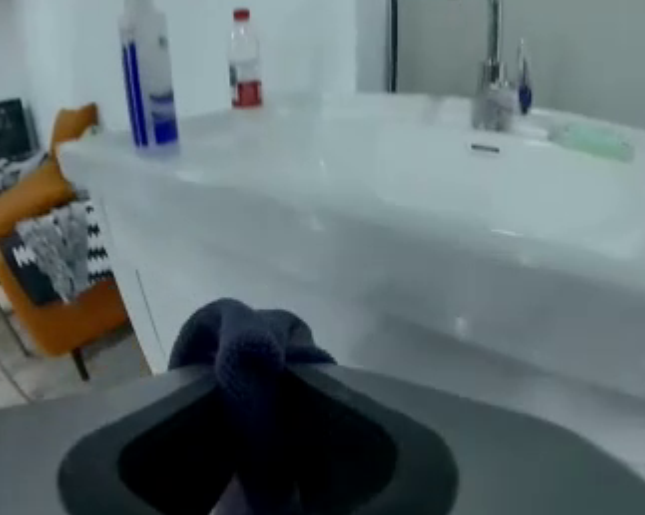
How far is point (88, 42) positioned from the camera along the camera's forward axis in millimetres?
939

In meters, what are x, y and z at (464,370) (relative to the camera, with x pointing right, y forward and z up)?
(0.087, 0.180, -0.070)

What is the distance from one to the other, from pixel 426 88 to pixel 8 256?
3.604 feet

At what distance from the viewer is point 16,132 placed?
180.0 cm

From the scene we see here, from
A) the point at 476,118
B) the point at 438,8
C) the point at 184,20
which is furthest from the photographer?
the point at 184,20

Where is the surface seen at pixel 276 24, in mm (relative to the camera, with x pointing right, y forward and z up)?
(-88, 562, 530)

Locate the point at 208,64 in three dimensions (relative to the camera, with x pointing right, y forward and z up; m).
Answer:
(-0.311, 0.706, 0.548)

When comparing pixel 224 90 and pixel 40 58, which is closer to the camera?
pixel 224 90

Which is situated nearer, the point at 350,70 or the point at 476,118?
the point at 476,118

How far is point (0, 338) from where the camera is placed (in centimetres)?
84.9

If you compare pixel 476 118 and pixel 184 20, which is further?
pixel 184 20

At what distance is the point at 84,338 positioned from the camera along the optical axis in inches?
29.96

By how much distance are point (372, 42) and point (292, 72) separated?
193 millimetres

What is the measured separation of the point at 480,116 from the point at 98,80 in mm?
1560

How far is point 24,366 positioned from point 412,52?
160.0cm

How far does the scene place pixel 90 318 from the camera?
0.755 m

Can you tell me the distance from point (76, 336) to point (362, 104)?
100.9 centimetres

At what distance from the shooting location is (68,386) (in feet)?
2.548

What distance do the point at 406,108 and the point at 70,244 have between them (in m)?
0.844

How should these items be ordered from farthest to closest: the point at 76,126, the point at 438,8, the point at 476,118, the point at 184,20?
the point at 76,126, the point at 184,20, the point at 438,8, the point at 476,118

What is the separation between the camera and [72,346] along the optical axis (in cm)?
73.5

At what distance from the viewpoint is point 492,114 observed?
417 millimetres

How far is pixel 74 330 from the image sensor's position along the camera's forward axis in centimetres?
71.9
